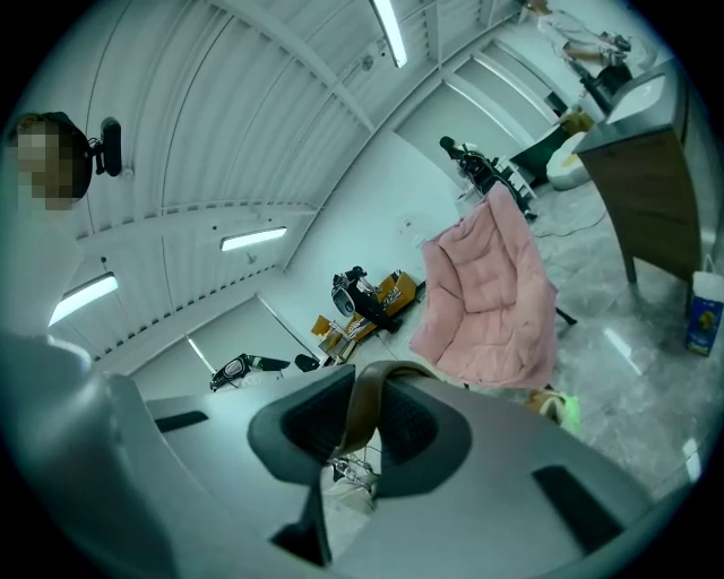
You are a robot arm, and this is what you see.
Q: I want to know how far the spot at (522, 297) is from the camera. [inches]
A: 16
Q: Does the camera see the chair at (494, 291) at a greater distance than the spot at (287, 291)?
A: no
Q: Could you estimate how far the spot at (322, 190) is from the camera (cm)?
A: 305
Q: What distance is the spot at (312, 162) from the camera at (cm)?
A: 228
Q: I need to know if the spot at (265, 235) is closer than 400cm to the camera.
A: yes
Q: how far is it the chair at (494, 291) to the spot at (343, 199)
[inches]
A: 123
